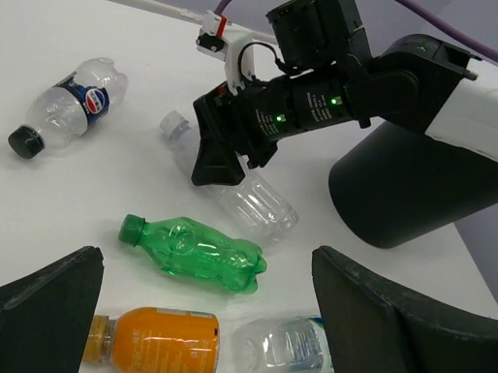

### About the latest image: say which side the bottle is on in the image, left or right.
left

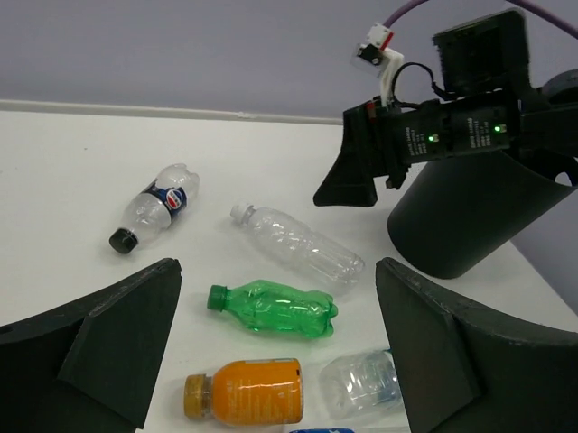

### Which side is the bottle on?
left

